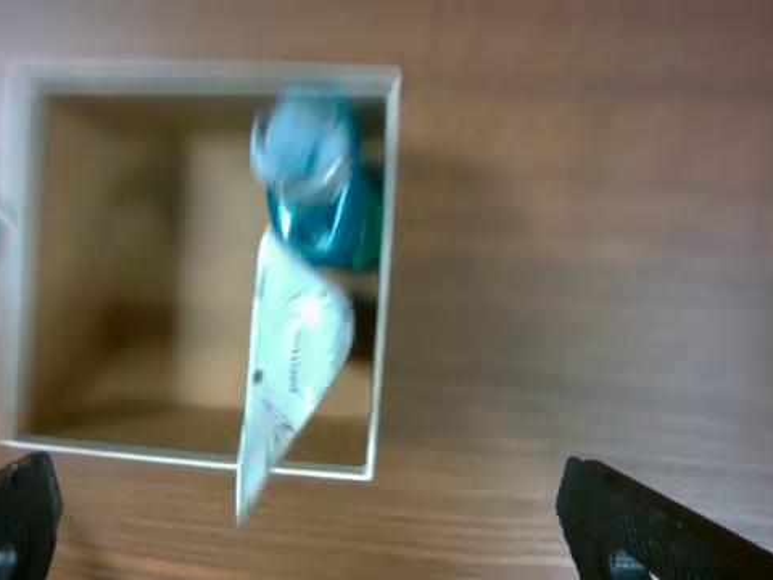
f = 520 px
The container at pixel x=116, y=448 is located 19.0 centimetres from the end effector's fingertips.
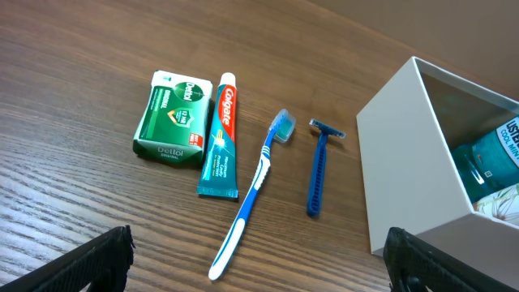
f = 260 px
The green box at pixel x=174, y=118 is located 15.9 centimetres from the end effector's fingertips.
